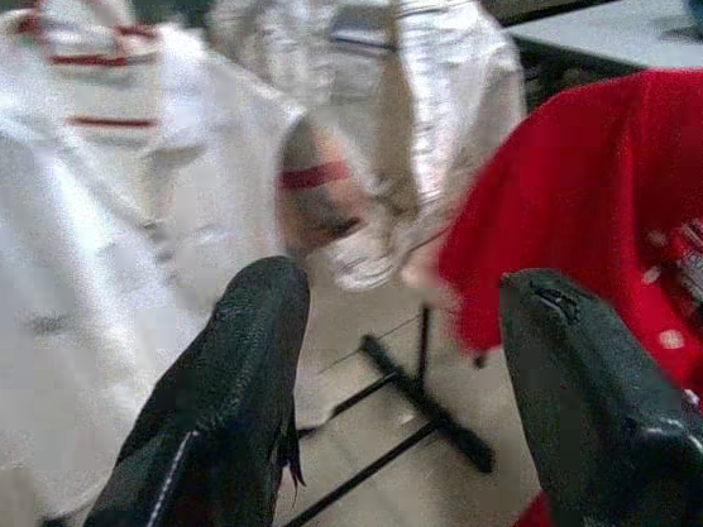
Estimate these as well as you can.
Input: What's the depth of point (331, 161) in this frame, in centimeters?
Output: 42.6
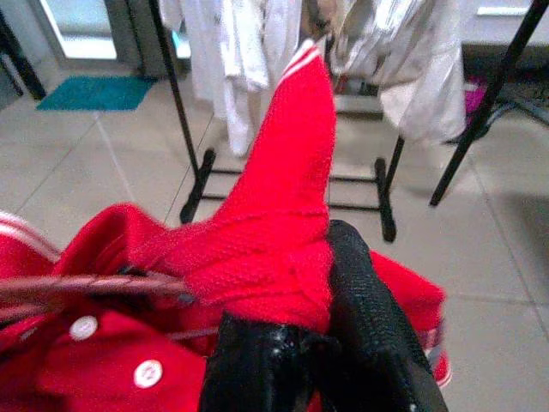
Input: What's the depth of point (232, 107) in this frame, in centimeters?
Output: 86.4
